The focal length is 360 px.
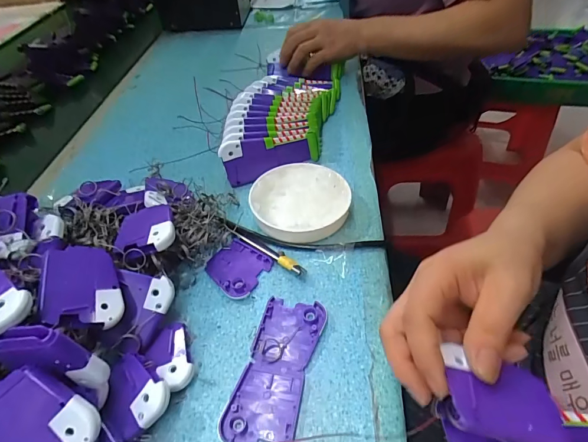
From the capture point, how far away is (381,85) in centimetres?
73.8

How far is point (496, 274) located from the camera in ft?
0.726

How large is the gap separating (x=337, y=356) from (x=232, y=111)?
1.067 feet

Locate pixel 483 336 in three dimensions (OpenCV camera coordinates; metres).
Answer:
(0.111, 0.067, 0.209)

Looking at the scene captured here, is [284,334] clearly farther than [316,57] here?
No

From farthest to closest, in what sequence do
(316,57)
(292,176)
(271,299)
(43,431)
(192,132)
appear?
(316,57), (192,132), (292,176), (271,299), (43,431)

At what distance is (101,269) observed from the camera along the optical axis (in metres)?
0.274

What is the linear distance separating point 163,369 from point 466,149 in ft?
2.692

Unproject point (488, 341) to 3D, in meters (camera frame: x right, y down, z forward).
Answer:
(0.112, 0.069, 0.206)

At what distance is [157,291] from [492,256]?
0.249 metres

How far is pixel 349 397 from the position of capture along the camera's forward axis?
10.52 inches

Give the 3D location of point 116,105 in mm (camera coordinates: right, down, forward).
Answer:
(-304, -198, 613)

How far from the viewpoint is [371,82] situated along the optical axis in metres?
0.744

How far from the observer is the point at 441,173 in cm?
88.3

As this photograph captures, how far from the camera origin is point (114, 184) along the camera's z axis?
0.416 meters

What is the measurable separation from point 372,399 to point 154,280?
0.635 feet

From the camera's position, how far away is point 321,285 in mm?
332

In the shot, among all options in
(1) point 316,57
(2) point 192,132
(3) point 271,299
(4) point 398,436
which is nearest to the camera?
(4) point 398,436

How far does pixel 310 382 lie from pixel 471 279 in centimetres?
14.2

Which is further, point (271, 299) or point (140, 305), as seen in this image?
point (271, 299)

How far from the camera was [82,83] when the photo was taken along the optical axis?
2.190 feet

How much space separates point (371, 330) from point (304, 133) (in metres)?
0.251

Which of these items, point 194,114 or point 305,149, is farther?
point 194,114
